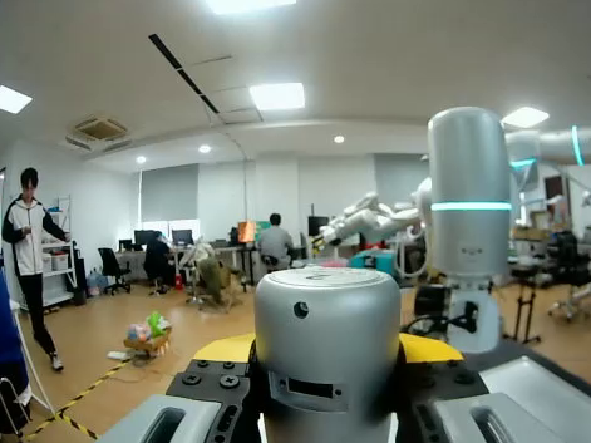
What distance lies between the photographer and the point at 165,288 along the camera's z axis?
4.506 meters

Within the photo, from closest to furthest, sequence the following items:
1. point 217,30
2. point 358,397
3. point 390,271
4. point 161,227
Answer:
1. point 358,397
2. point 390,271
3. point 217,30
4. point 161,227

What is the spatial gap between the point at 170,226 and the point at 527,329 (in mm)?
5772

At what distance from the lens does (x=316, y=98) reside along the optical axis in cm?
304.1

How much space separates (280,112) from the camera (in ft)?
11.322

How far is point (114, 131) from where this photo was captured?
316.1cm

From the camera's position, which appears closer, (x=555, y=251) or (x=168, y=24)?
(x=168, y=24)

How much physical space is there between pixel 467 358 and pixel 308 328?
632 millimetres

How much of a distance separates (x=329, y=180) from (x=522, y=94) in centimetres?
367.5

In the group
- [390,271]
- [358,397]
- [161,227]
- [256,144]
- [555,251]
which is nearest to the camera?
[358,397]

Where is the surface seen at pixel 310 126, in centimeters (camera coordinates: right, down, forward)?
(19.5, -139.7, 372.6)

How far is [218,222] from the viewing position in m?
5.077

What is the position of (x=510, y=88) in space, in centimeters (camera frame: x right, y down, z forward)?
(247.5, -163.0, 209.0)

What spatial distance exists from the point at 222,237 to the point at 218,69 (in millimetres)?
3397

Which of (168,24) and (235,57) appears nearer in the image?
(168,24)

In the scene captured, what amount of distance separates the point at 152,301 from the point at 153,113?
277.7 cm

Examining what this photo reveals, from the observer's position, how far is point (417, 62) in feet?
6.811

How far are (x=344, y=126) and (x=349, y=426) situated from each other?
13.161 ft

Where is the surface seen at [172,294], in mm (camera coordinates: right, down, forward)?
(-2181, 1244, 4187)

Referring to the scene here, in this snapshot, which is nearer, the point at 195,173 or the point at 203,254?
the point at 203,254

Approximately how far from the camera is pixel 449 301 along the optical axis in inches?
9.80

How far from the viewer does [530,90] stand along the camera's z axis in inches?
77.68

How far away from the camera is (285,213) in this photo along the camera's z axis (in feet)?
16.381
